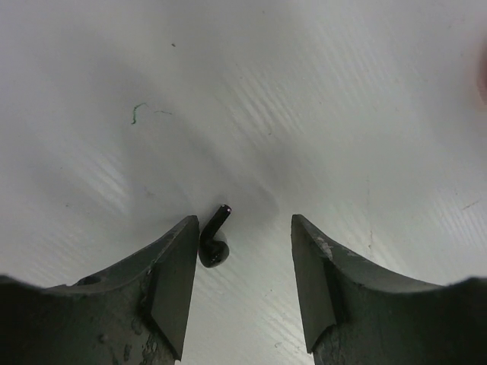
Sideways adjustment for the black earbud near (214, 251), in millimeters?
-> Left: 15 mm
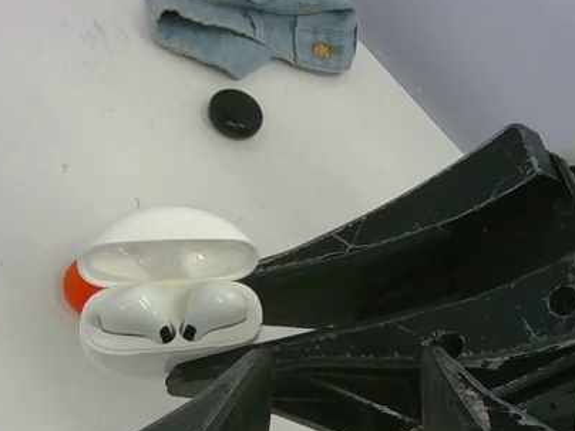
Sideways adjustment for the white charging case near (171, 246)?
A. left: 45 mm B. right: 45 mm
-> A. left: 45 mm
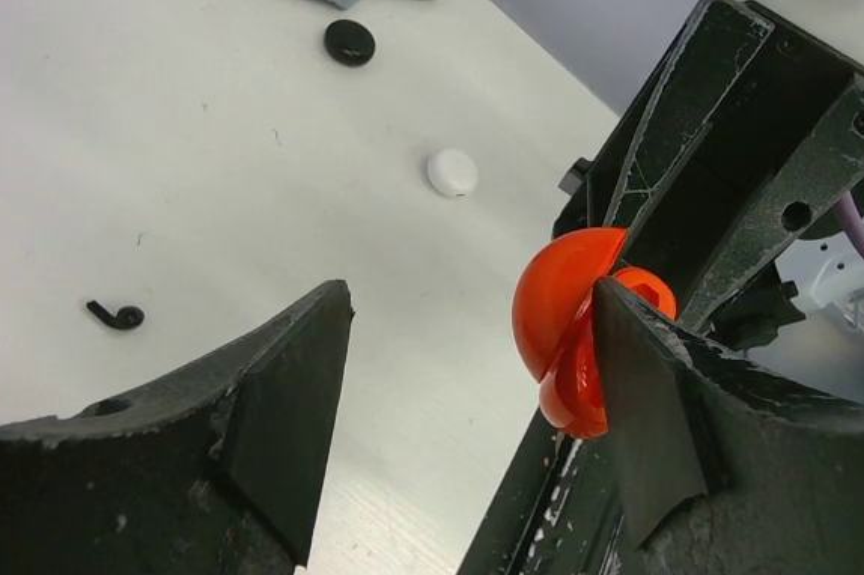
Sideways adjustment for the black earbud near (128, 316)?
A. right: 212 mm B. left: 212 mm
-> B. left: 212 mm
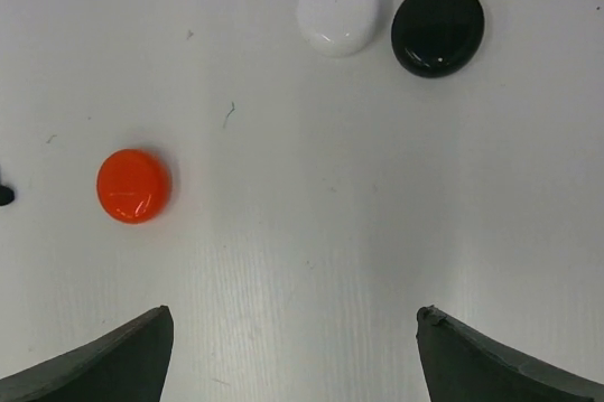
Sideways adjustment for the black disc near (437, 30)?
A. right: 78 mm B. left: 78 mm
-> A. right: 78 mm
